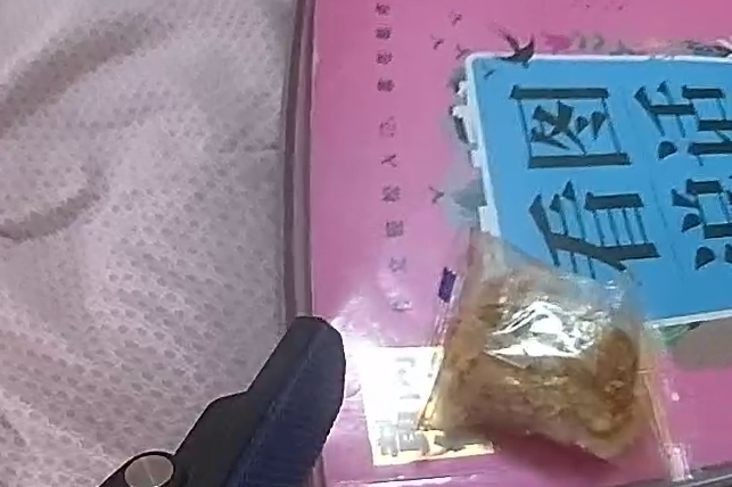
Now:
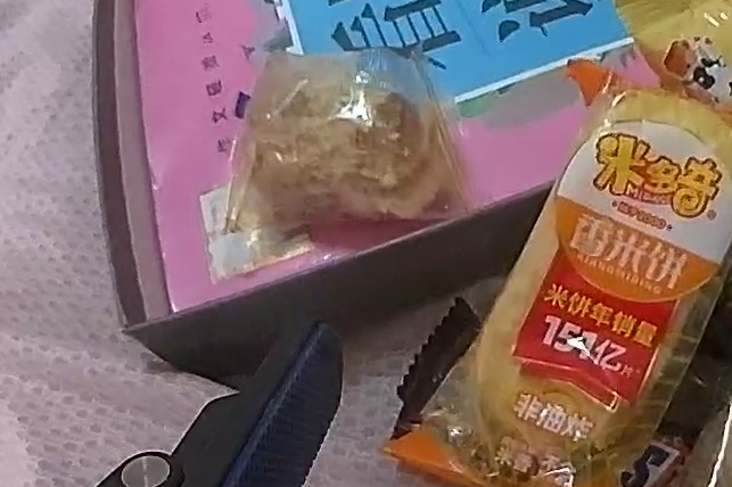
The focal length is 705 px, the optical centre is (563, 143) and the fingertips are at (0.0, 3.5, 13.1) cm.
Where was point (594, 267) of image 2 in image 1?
out of view
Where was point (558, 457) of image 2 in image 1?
out of view
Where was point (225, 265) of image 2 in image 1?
[392, 447]
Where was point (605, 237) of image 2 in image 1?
out of view
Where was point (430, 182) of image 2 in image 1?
[633, 428]
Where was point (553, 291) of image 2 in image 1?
out of view
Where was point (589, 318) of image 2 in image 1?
out of view
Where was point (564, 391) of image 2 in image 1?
out of view
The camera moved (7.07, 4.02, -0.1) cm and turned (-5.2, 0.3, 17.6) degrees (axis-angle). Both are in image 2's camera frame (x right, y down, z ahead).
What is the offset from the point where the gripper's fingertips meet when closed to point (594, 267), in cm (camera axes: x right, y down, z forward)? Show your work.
Match in image 1: out of view, so can't triangulate
Depth ≈ 13.5 cm
Right of the camera = (x - centre x) × depth / focal length = (594 - 563) × 13.5 / 705 = 0.6 cm
Down from the camera = (y - centre y) × depth / focal length = (267 - 143) × 13.5 / 705 = 2.4 cm
From the fingertips = (right, down, depth) - fingertips = (0.6, 2.4, 13.5) - (0.0, 3.5, 13.1) = (0.6, -1.1, 0.4) cm
If I closed now, would that point be between the fingertips? maybe
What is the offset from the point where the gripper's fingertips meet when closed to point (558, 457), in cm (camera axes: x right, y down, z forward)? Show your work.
Match in image 1: out of view, so can't triangulate
Depth ≈ 12.2 cm
Right of the camera ≈ -0.1 cm
Down from the camera ≈ 5.8 cm
From the fingertips = (right, down, depth) - fingertips = (-0.1, 5.8, 12.2) - (0.0, 3.5, 13.1) = (-0.1, 2.3, -0.9) cm
If I closed now, would that point be between the fingertips? no
